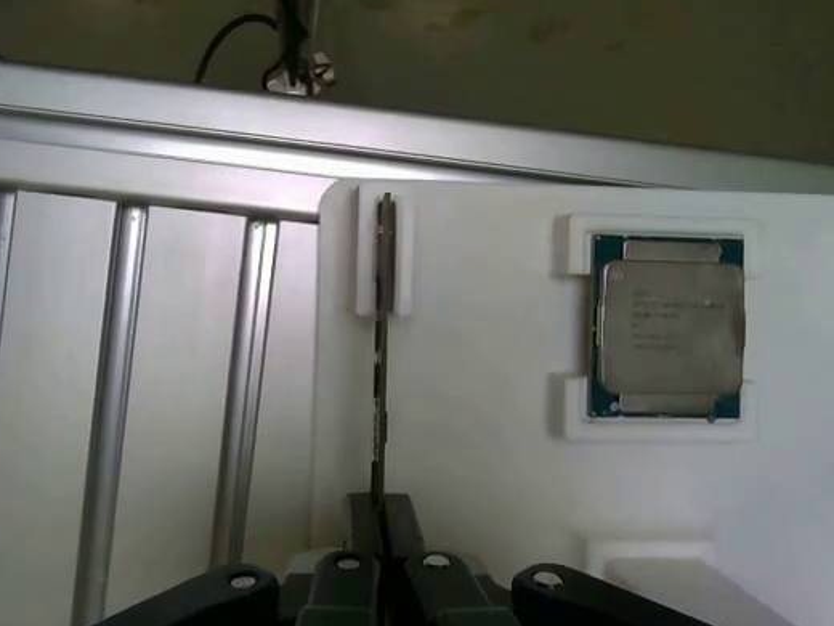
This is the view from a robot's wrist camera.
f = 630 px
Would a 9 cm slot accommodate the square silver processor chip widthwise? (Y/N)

Y.

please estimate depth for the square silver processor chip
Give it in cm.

Approx. 17 cm.

